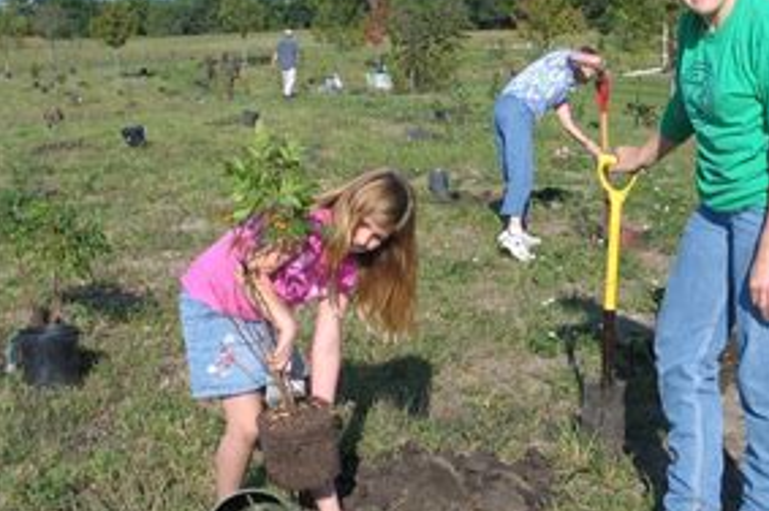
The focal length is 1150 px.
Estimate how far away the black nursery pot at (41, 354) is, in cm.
512.5
